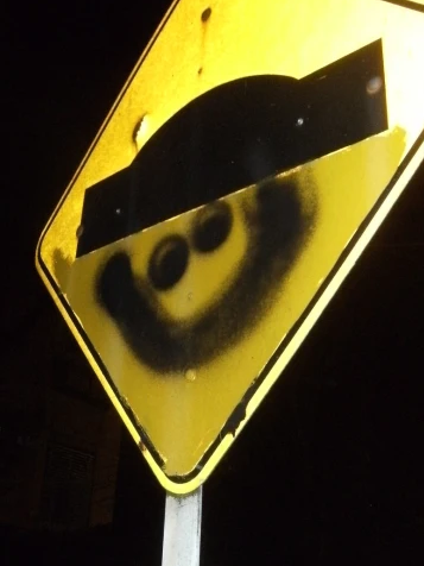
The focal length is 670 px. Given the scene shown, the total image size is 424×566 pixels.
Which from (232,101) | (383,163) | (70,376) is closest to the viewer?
(383,163)

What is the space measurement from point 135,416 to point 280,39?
798 mm

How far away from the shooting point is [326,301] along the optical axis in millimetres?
1071

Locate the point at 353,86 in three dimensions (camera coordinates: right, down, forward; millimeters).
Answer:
(251, -349, 1186)

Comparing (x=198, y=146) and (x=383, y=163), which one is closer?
(x=383, y=163)

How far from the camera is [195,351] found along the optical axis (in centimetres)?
118

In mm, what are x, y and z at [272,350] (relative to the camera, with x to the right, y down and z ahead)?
(98, 109, 1095)

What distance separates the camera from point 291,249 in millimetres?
1138

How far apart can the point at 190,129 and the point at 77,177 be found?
37 centimetres

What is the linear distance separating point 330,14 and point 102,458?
13.7 metres

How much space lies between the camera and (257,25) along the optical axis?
140 centimetres

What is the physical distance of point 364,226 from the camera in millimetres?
1074

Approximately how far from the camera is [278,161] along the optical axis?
124 cm

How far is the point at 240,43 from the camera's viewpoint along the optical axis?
4.61 ft

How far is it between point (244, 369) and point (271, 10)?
2.53 feet

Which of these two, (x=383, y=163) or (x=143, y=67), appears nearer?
(x=383, y=163)

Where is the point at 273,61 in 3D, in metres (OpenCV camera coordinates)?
(0.13, -0.45, 1.34)

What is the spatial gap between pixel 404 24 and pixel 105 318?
0.80 m

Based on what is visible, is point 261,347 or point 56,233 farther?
point 56,233

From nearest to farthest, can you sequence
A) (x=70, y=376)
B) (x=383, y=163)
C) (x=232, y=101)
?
(x=383, y=163)
(x=232, y=101)
(x=70, y=376)

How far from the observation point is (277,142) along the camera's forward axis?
1264 mm

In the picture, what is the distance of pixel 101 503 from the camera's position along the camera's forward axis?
13876mm

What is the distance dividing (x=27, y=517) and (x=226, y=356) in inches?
453
